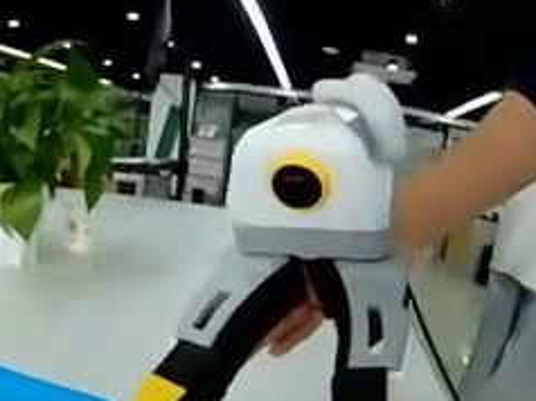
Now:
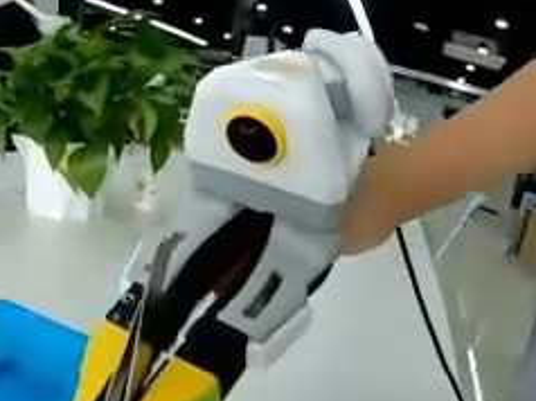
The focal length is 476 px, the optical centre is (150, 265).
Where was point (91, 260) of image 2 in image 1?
[29, 307]
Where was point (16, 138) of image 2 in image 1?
out of view
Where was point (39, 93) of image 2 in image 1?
out of view
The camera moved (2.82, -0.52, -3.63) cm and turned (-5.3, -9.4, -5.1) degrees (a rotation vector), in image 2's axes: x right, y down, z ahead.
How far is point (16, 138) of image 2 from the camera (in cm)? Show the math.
In image 1: out of view, so can't triangulate
Depth by eye ≈ 72.6 cm
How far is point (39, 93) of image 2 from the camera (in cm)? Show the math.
In image 1: out of view, so can't triangulate
Depth by eye ≈ 62.9 cm
